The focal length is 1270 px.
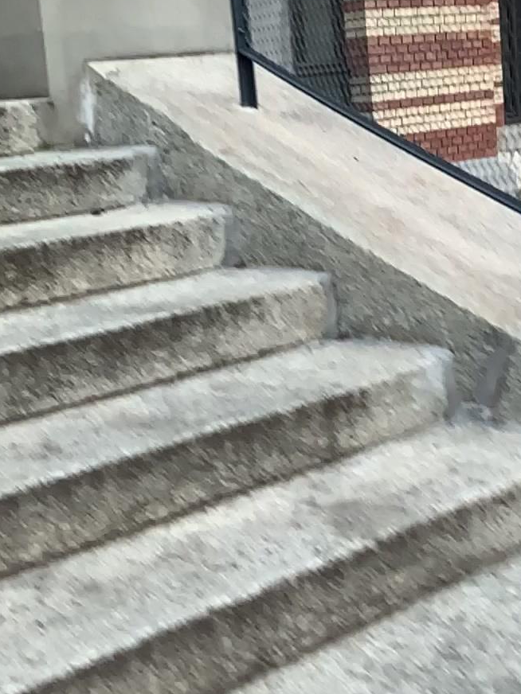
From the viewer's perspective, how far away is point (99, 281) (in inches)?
108

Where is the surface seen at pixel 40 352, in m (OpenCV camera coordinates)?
(-0.42, 0.01, 2.46)

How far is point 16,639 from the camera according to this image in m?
1.74

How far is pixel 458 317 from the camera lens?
2.56 m

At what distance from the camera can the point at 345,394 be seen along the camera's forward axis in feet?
7.84

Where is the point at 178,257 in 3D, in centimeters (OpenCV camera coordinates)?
(-18, -20, 284)

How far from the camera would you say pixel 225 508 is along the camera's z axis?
2147mm

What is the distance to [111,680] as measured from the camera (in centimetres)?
172

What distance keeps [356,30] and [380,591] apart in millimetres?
1472

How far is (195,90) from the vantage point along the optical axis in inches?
131

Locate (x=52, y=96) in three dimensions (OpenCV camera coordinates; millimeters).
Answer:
(-554, -668, 3362)

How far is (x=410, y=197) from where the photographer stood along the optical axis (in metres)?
2.97

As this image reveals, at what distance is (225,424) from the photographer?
7.24 ft
